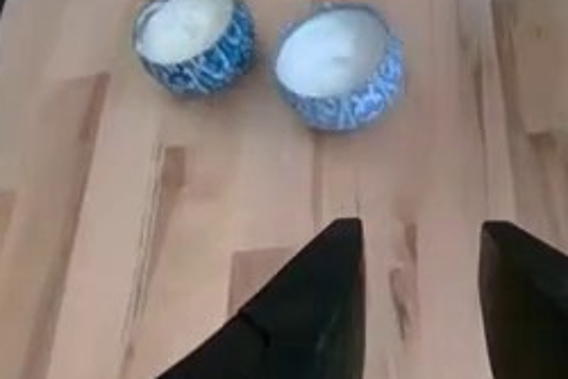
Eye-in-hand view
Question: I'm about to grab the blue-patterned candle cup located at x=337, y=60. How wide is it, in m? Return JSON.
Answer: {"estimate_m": 0.062}

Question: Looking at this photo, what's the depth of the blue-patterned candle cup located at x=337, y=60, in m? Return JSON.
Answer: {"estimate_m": 0.354}

